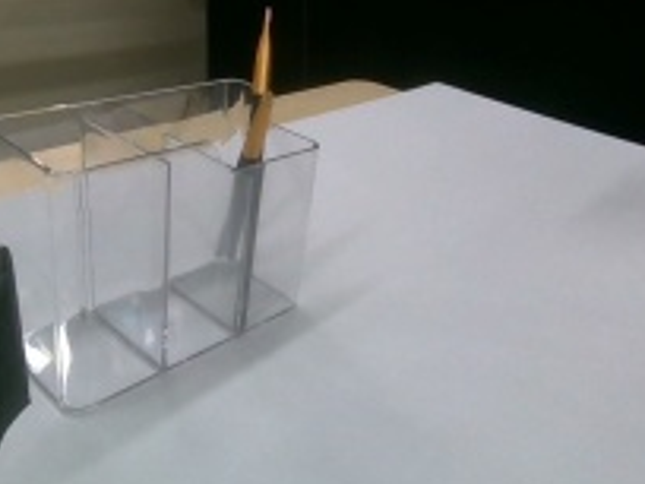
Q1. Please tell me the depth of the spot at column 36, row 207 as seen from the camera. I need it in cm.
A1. approx. 22.2 cm

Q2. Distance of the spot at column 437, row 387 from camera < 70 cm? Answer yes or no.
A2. yes

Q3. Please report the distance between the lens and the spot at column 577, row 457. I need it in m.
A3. approx. 0.275 m

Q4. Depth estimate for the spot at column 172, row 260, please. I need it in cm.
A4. approx. 25.8 cm

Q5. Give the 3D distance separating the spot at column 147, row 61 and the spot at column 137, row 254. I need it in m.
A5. approx. 1.720 m

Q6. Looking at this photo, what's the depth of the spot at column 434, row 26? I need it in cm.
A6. approx. 151.3 cm

